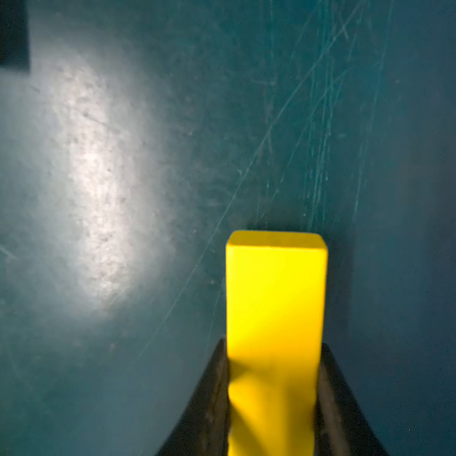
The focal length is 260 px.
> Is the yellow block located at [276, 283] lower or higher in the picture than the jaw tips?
Higher.
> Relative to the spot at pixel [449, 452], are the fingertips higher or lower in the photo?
Higher.
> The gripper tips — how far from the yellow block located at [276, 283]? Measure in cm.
3.8cm.
